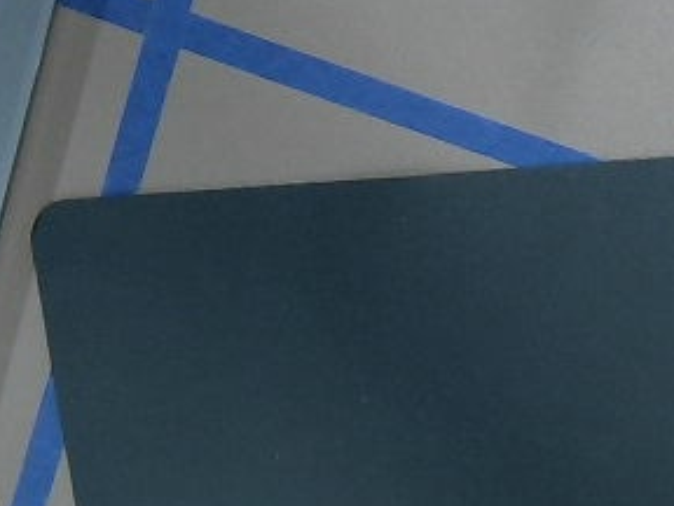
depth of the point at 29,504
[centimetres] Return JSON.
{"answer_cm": 33.1}
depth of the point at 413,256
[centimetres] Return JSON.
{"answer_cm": 30.7}
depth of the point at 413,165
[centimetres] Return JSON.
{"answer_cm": 30.4}
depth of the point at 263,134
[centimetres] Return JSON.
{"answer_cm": 30.7}
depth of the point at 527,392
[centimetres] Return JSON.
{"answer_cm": 31.0}
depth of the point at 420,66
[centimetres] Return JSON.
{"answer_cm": 30.0}
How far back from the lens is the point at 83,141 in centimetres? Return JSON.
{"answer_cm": 31.4}
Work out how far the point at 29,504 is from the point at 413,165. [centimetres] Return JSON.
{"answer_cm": 15.3}
